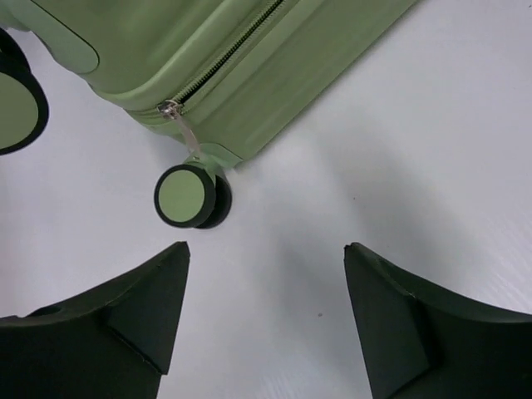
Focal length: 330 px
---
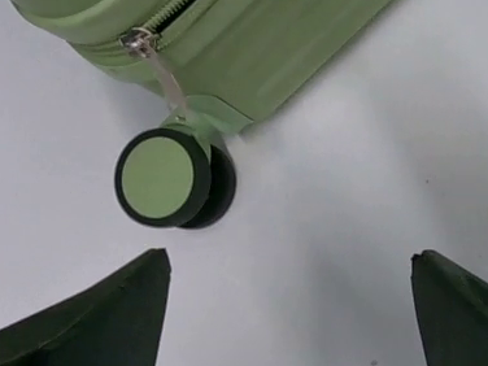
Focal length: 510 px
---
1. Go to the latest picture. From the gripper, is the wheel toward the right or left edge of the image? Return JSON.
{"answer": "left"}
